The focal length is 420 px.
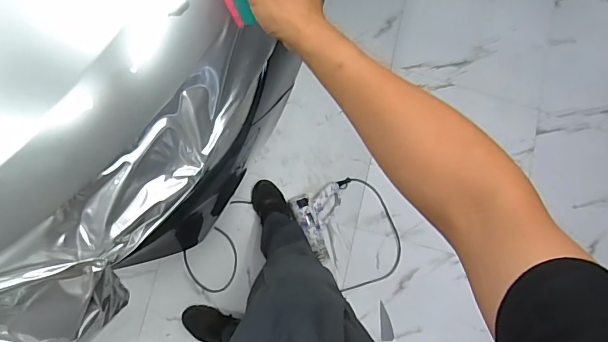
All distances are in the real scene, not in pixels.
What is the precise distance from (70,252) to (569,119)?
1.752 meters

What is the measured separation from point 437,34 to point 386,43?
0.175 metres

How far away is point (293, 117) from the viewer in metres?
1.406

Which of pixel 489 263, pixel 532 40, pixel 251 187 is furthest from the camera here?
pixel 532 40

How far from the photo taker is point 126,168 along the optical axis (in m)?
0.531

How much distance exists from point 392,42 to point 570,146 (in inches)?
30.87

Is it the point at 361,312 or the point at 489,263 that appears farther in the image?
the point at 361,312

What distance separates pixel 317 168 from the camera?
1.445 metres

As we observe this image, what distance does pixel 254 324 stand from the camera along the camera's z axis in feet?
2.054

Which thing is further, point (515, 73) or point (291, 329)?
point (515, 73)

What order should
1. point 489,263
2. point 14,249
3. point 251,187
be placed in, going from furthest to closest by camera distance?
1. point 251,187
2. point 14,249
3. point 489,263

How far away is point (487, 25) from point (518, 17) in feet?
0.374

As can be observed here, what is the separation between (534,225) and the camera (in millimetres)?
312

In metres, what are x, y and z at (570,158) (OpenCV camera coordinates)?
(1.000, -0.049, 1.693)

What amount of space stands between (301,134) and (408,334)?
2.515 feet

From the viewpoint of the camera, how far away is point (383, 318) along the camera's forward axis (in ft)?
4.907

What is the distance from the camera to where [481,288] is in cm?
31.2

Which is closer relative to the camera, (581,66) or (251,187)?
(251,187)

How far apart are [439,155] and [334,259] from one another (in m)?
1.149

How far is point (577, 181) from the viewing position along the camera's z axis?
1703 mm

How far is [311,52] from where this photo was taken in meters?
0.421

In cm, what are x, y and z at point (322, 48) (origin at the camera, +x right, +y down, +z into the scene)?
(1.7, -12.0, 41.7)

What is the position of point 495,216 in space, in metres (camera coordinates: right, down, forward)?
(0.138, 0.033, 0.322)
